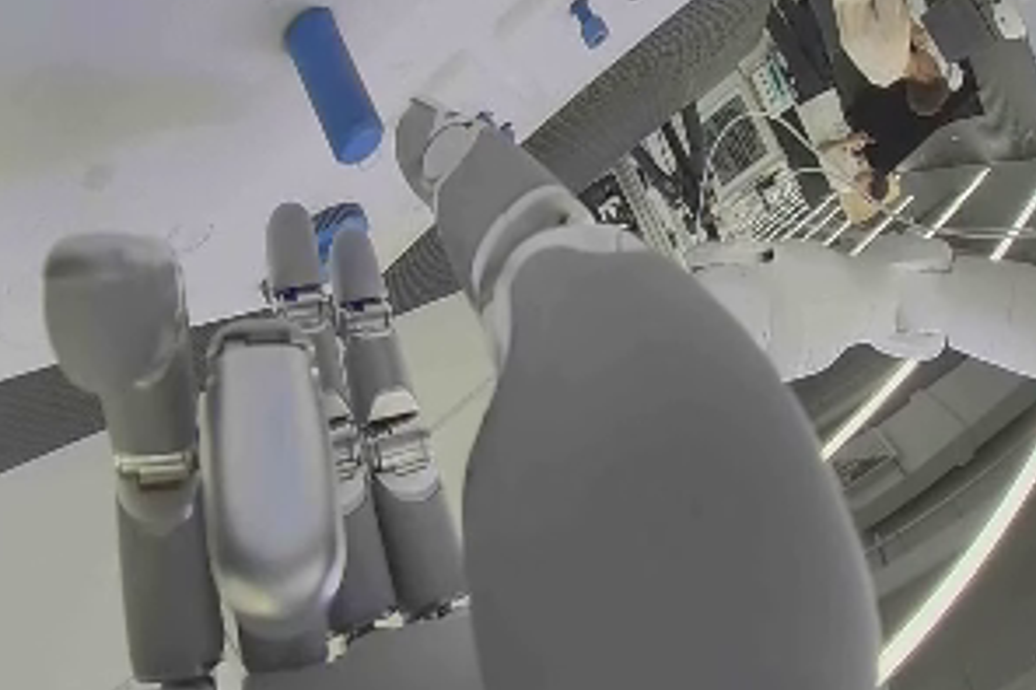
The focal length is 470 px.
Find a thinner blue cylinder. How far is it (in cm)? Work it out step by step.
Location: (316, 47)
Opposite edges: (301, 12), (365, 156)
Apparent size = √((365 - 301)² + (156 - 12)²) = 158 px
True size ≈ 4.6 cm
Distance = focal length · true size / apparent size = 470 · 4.6 / 158 = 13.7 cm
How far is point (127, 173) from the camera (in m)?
0.130
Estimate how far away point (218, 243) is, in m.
0.206
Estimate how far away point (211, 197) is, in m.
0.176
